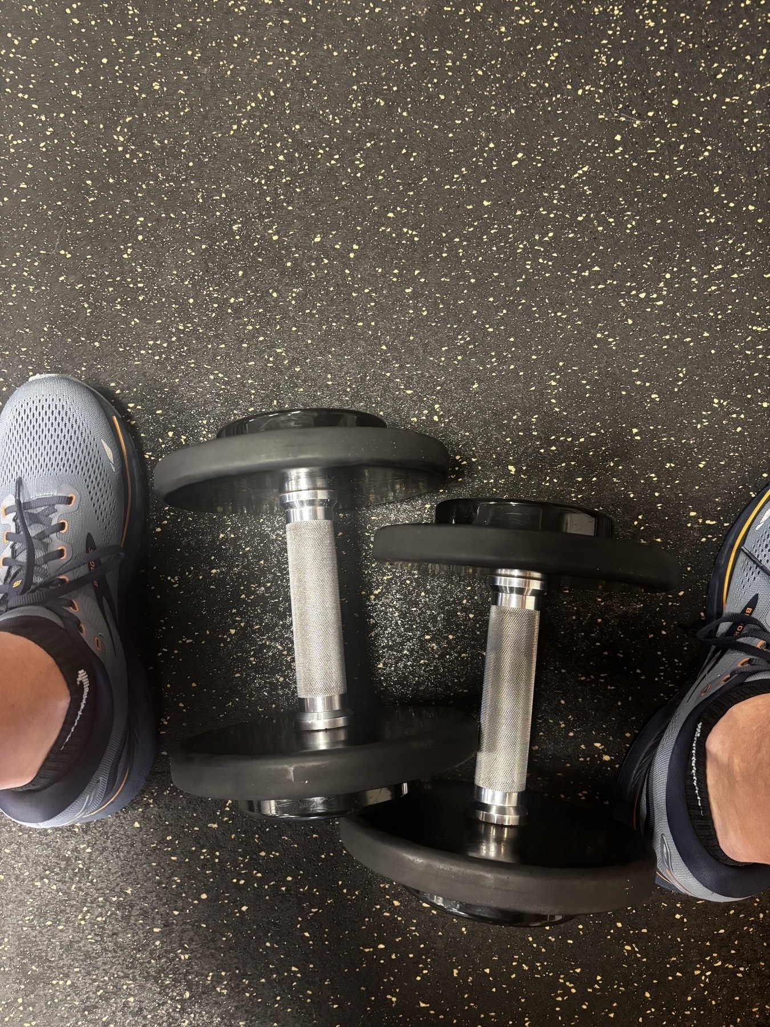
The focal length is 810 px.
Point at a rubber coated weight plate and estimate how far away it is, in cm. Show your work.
Location: (538, 848)
Edges: (341, 830), (652, 873)
Apparent size = √((652 - 341)² + (873 - 830)²) = 314 px
Real size ≈ 18.8 cm
Depth = focal length × real size / apparent size = 810 × 18.8 / 314 = 48.5 cm
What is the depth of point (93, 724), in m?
0.565
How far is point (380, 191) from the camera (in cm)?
66.0
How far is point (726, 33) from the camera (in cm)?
64.0
